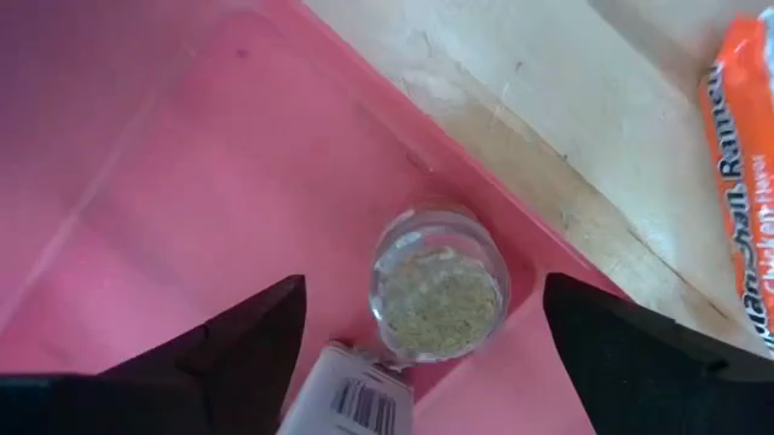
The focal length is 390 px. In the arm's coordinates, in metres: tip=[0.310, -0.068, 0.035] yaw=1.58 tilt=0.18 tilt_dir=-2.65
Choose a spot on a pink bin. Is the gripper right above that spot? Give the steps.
Pink bin: pixel (182, 181)
Going straight down, the gripper lands at: (426, 289)
Offset right in the picture ≈ -0.101 m
Offset up in the picture ≈ 0.025 m
Picture right, in the arm's axes = (cos(yaw), sin(yaw)) = (cos(1.58), sin(1.58)) = (-0.009, 1.000)
Picture up, in the arm's axes = (-sin(yaw), cos(yaw)) = (-1.000, -0.009)
Move = offset right · picture right + offset up · picture up = -0.101 · (-0.009, 1.000) + 0.025 · (-1.000, -0.009) = (-0.024, -0.101) m
Target = tip + move = (0.310, -0.068) + (-0.024, -0.101) = (0.286, -0.169) m
Length of the move = √((-0.024)² + (-0.101)²) = 0.104 m
Lined up (within 0.02 m)? 0.104 ≥ 0.02, so no
